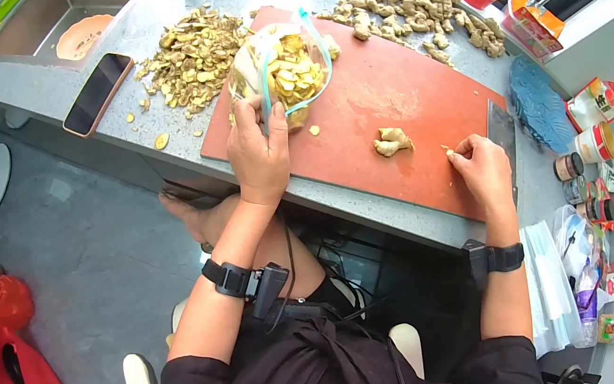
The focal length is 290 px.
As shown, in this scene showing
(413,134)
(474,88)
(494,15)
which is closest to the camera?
(413,134)

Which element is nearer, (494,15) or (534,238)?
(534,238)

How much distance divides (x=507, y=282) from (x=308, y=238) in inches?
33.89

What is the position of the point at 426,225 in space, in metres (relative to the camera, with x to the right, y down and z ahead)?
(0.178, 0.049, 0.406)

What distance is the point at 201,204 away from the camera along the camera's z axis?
3.128 ft

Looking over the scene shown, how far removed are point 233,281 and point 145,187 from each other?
0.979 meters

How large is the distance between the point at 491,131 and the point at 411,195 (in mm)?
242

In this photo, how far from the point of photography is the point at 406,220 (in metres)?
0.403

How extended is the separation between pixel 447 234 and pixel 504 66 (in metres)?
0.511

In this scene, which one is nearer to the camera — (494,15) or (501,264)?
(501,264)

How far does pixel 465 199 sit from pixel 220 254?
37.6cm

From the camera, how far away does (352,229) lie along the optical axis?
1.060 meters

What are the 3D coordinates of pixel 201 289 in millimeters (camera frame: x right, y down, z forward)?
(-124, 110, 306)

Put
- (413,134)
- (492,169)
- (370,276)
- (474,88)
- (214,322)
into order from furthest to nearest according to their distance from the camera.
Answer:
(370,276)
(474,88)
(413,134)
(492,169)
(214,322)

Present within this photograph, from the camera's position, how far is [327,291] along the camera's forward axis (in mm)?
567

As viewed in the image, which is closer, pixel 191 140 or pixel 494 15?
pixel 191 140

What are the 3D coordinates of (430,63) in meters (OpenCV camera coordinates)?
(0.228, -0.250, 0.476)

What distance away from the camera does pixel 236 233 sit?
0.323m

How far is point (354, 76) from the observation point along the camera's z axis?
0.432 metres

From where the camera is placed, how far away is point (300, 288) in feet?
1.656

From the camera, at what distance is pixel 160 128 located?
14.55 inches

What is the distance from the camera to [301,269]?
529 millimetres

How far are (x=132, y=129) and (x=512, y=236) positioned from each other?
55.0cm
